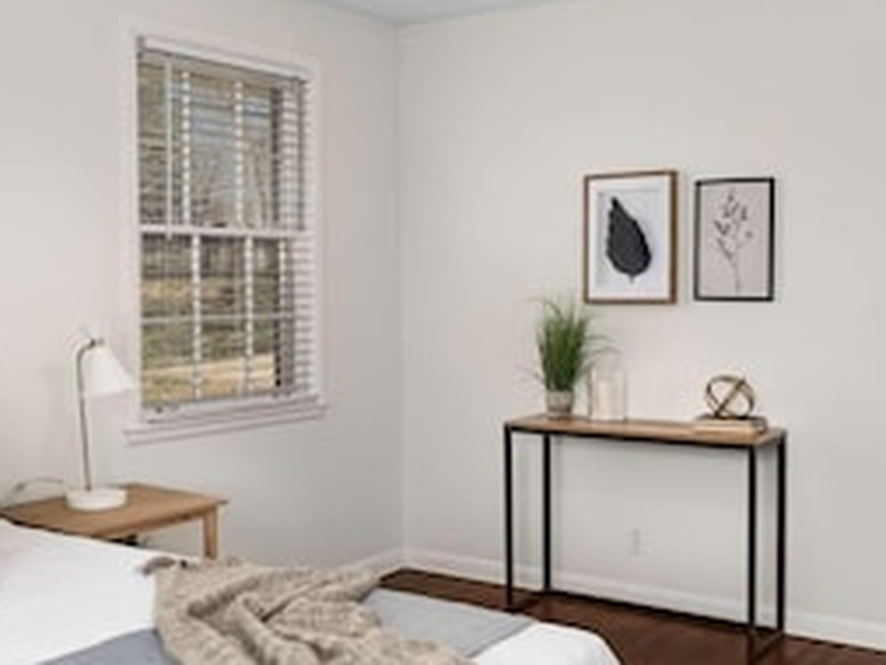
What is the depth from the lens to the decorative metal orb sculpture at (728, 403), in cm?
446.5
